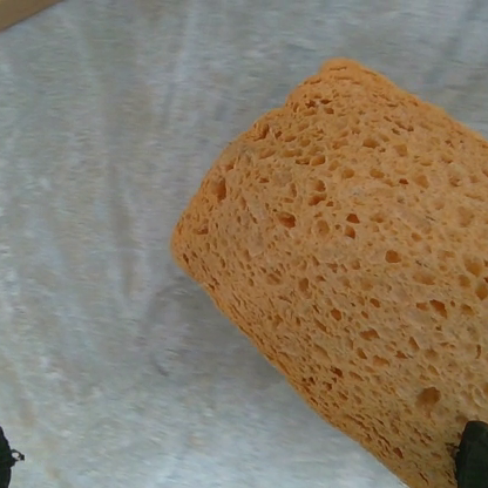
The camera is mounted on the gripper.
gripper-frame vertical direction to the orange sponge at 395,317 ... Up
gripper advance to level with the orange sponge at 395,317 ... 0.7 cm
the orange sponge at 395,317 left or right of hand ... Right
